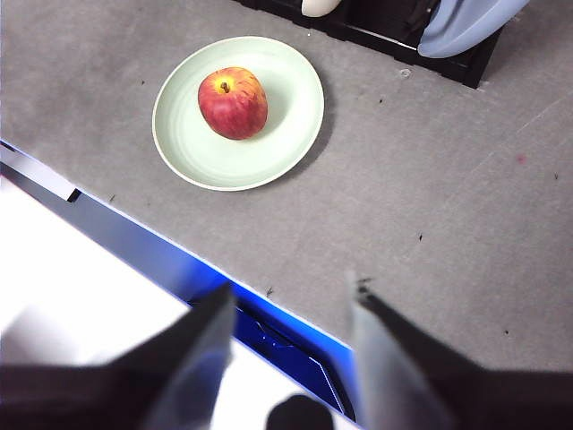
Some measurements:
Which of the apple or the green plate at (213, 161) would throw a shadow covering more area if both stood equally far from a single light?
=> the green plate
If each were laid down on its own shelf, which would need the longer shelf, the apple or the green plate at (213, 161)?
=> the green plate
